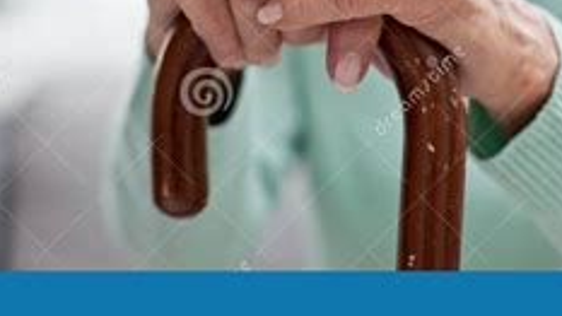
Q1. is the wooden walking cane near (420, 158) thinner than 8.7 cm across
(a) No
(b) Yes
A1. a

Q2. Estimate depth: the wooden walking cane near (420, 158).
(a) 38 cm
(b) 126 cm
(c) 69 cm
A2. c

